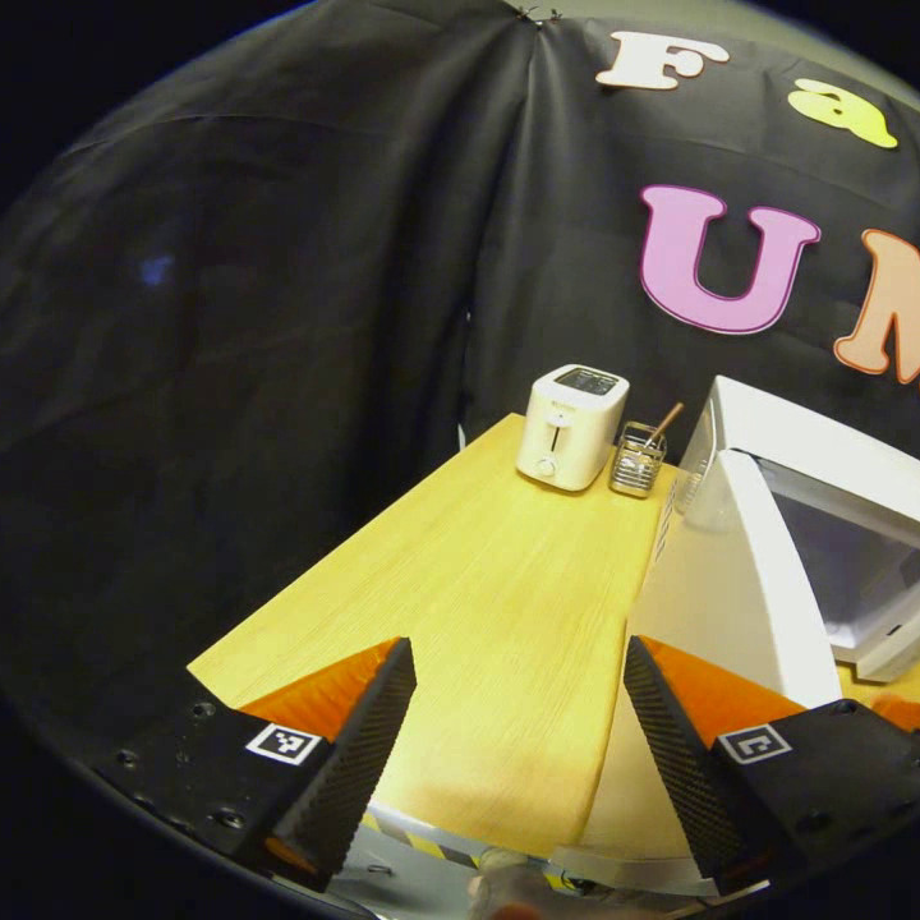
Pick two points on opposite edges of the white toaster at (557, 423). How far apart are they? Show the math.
Actual span ≈ 13.7 cm
Edges: (525, 414), (612, 439)
Apparent span = √((612 − 525)² + (439 − 414)²) = 91 px
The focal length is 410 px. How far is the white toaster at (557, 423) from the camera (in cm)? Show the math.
Distance from the camera = focal length × actual span / apparent span = 410 × 13.7 / 91 = 61.7 cm
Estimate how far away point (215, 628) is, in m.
0.43
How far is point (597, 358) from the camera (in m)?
0.78
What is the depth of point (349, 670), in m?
0.11
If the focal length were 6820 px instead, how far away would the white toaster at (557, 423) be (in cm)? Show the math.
Distance from the camera = focal length × actual span / apparent span = 6820 × 13.7 / 91 = 1026.7 cm
